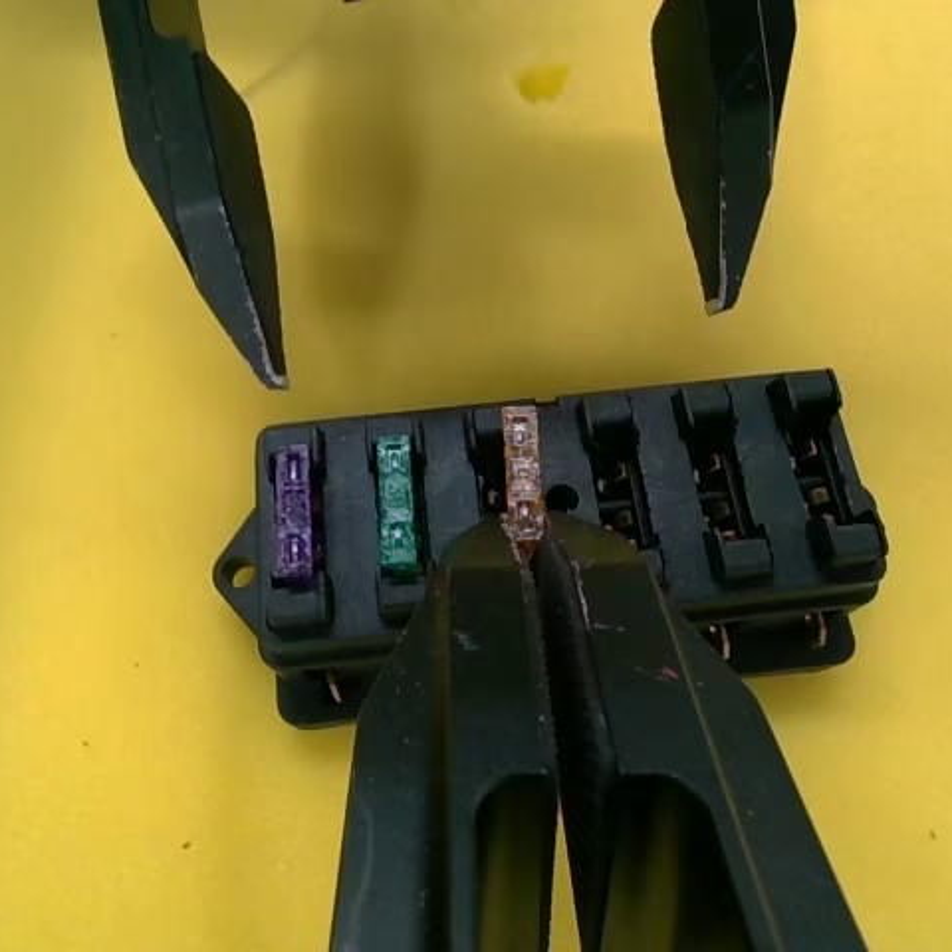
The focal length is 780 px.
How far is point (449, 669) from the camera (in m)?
0.07
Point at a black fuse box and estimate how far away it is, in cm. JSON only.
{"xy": [726, 476], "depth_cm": 11.6}
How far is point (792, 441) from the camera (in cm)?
11.6
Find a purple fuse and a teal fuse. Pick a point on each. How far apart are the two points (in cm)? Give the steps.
Purple fuse: pixel (294, 534), depth ≈ 10.7 cm
Teal fuse: pixel (397, 514), depth ≈ 11.0 cm
Difference across the image ≈ 1.4 cm
Depth difference = 11.0 − 10.7 = 0.3 cm
Distance = √(difference across the image² + depth difference²) = √(1.4² + 0.3²) = 1.4 cm
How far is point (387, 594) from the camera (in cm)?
10.7
